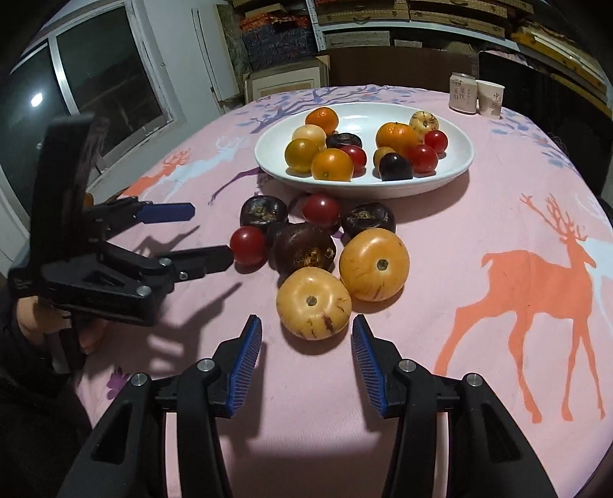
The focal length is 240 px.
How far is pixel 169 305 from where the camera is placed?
17.2 cm

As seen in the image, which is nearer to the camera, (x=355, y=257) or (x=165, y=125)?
(x=355, y=257)

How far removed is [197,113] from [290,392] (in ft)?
5.47

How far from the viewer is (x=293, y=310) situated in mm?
118

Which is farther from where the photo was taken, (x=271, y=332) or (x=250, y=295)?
(x=250, y=295)

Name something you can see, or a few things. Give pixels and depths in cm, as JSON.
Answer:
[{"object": "pale yellow fruit", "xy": [313, 302], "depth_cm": 11.9}]

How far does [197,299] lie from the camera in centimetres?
17.1

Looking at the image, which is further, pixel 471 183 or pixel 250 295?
pixel 471 183

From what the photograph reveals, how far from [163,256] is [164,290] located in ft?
0.08

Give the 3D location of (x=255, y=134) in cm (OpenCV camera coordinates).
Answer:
(-9.9, -23.9, 38.9)

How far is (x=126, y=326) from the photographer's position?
0.526 ft

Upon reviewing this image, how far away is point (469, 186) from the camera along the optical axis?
19.6cm

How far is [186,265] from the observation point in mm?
121

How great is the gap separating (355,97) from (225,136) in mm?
322

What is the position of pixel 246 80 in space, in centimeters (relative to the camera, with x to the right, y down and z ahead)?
(-44.2, -130.2, 128.9)

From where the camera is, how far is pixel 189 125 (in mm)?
1193

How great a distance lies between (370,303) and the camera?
5.62 inches

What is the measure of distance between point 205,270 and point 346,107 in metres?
0.34
